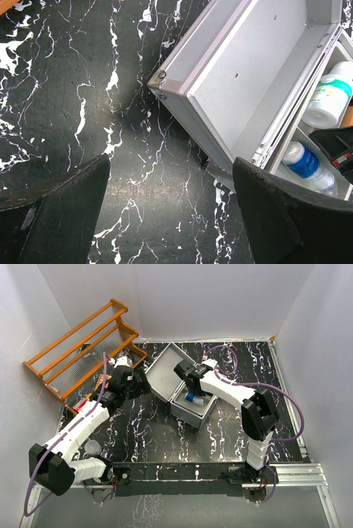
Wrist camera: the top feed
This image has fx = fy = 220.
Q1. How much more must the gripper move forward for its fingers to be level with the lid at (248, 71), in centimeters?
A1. 13.9 centimeters.

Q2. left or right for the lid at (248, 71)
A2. Right.

